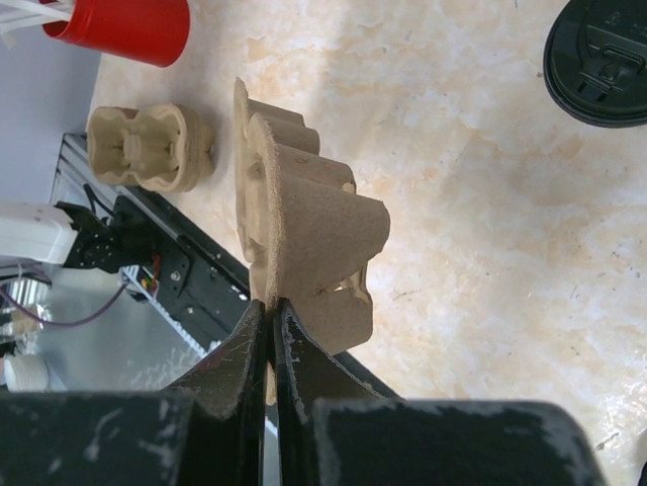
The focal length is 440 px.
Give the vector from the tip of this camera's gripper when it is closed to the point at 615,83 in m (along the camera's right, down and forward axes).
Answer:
(0.181, -0.111, 0.111)

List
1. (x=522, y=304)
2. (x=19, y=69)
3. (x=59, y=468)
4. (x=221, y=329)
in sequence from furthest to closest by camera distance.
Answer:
(x=19, y=69), (x=221, y=329), (x=522, y=304), (x=59, y=468)

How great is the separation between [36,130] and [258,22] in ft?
1.59

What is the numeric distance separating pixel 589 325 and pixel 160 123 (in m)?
0.50

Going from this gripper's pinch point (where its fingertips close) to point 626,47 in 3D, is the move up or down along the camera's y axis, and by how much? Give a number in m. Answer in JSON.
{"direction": "up", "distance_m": 0.130}

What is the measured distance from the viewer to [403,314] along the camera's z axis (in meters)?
0.45

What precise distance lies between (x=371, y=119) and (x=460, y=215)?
0.427ft

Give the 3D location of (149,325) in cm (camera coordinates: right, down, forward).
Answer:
(-27.9, 13.2, 67.5)

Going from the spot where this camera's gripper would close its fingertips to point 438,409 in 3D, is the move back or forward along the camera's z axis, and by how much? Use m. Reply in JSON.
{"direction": "back", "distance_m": 0.114}

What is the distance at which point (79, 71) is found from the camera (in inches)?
28.87

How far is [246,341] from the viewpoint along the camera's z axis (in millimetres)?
101

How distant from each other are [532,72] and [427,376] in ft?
0.94

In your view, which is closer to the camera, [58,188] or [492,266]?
[492,266]

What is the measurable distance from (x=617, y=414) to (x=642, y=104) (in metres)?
0.24

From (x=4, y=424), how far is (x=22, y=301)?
1.13m

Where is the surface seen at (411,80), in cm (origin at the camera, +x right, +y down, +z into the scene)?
(8.3, -15.4, 42.3)

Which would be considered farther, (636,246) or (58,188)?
(58,188)

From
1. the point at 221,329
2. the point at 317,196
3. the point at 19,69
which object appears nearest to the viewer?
the point at 317,196

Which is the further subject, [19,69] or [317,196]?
[19,69]

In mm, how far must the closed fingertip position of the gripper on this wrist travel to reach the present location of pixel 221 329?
462

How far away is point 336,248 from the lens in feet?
0.54

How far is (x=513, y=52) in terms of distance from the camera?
376 millimetres

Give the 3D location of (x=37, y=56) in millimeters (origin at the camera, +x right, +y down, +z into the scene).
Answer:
(-466, -305, 671)

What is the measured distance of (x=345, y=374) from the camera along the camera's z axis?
0.271 feet

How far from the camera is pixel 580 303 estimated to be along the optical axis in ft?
1.20

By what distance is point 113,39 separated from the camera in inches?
20.33

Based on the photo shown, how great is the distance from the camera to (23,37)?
64.1 centimetres
